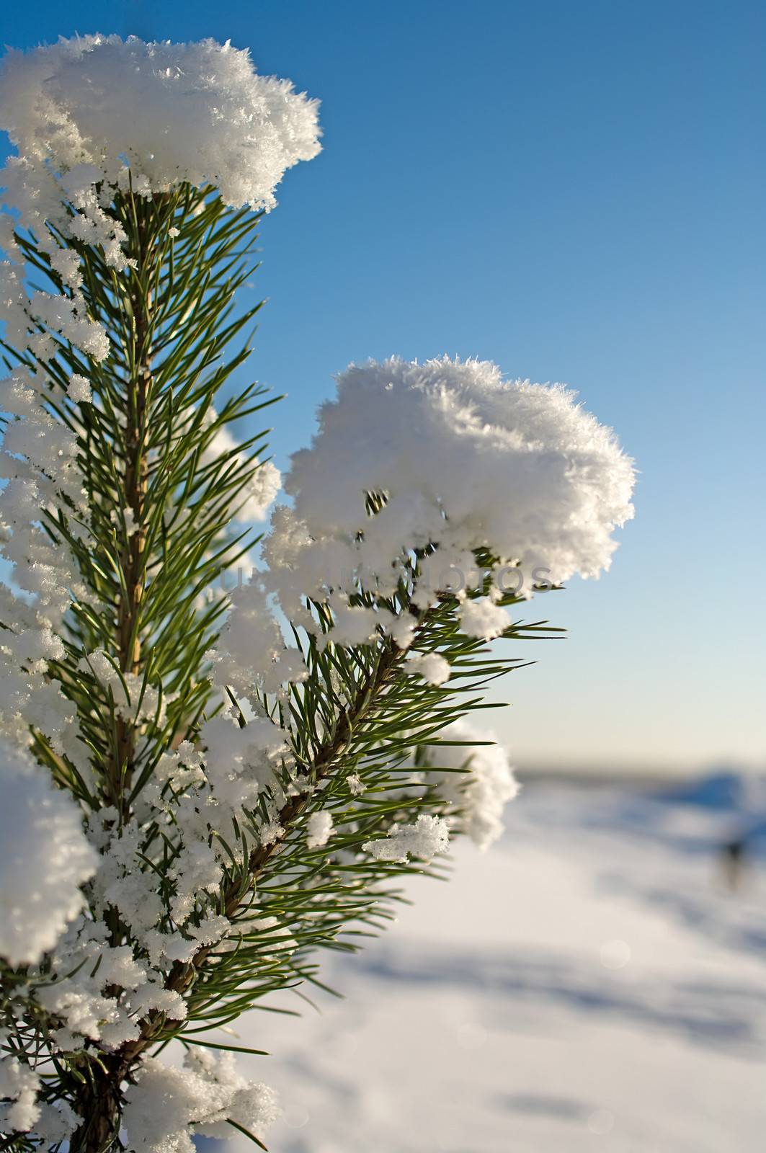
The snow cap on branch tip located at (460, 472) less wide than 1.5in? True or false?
False.
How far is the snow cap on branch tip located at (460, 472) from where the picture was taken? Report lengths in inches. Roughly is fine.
9in or so.
